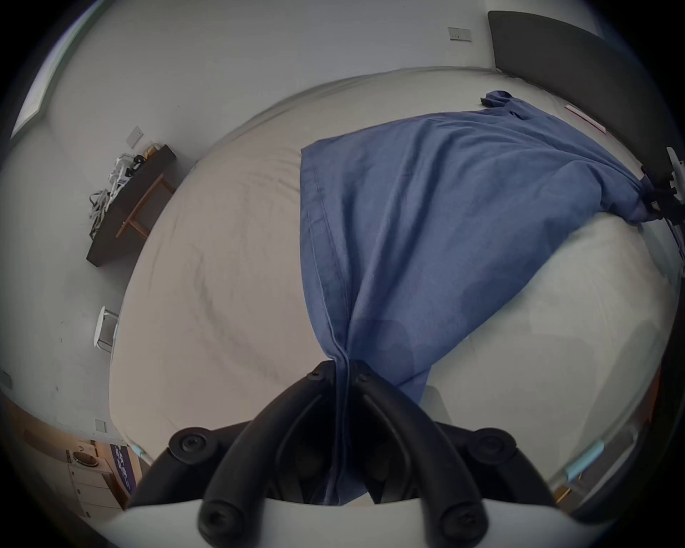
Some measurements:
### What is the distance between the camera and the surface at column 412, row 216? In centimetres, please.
17.6 cm

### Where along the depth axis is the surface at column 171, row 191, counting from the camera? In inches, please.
33.6 in

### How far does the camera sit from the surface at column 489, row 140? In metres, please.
0.206 m

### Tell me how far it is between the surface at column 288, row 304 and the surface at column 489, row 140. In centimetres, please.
35.6 cm

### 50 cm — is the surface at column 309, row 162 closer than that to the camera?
Yes

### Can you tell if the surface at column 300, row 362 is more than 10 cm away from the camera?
Yes

